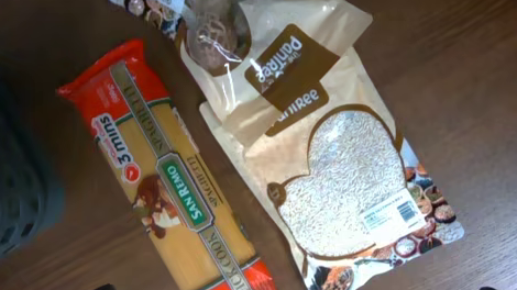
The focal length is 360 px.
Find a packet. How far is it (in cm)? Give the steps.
Location: (117, 92)
Endpoints: (139, 218), (210, 176)
Size in the image = sqrt((210 - 139)^2 + (218 - 176)^2) = 82 px
True size: about 7.9 cm
Distance from the camera = focal length * true size / size in the image = 360 * 7.9 / 82 = 34.7 cm
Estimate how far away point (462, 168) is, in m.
0.337
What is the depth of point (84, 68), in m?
0.381
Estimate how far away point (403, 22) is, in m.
0.339
